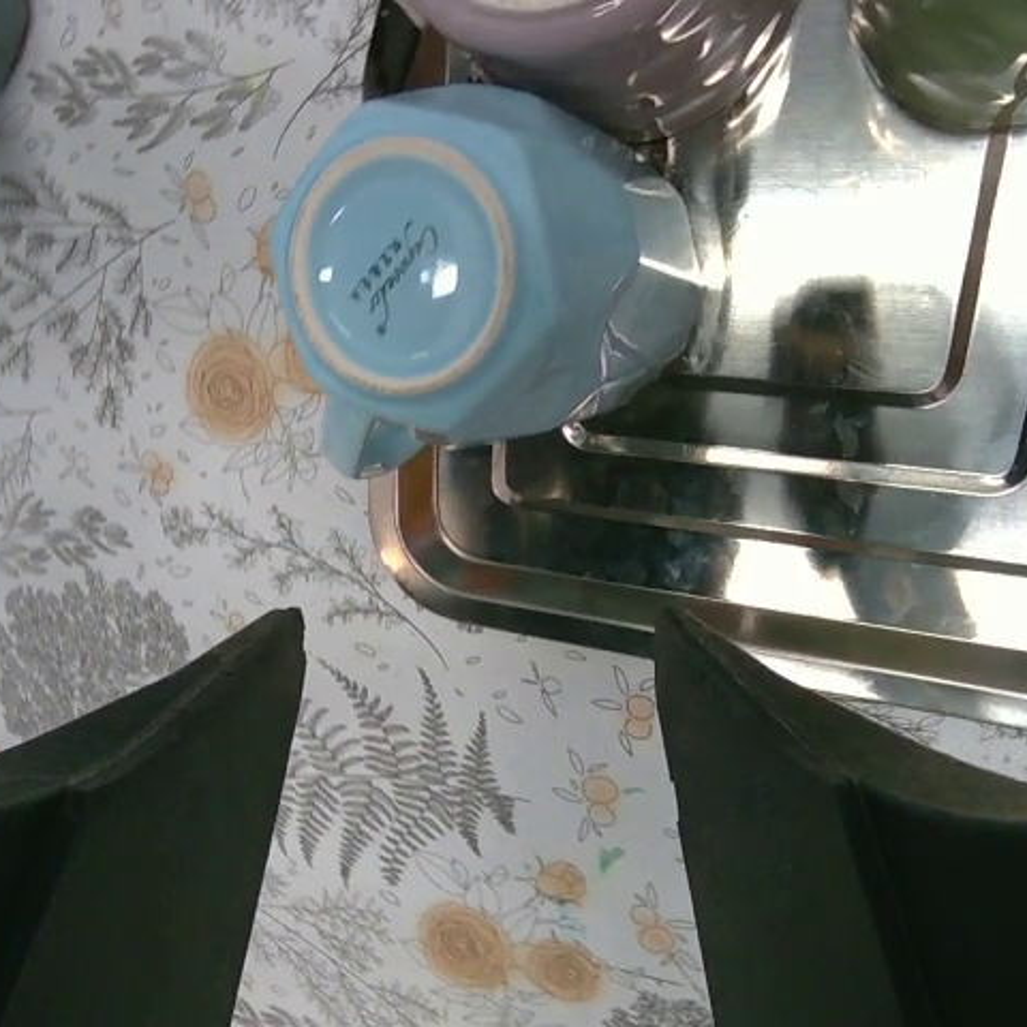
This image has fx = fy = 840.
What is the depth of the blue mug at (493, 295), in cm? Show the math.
Actual span ~ 6.9 cm
Endpoints: (440, 88), (528, 432)
Apparent span = sqrt((528 - 440)**2 + (432 - 88)**2) = 355 px
Depth = focal length * actual span / apparent span = 840 * 6.9 / 355 = 16.3 cm
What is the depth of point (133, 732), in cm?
9.1
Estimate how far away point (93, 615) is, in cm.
36.7
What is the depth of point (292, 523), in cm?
31.7
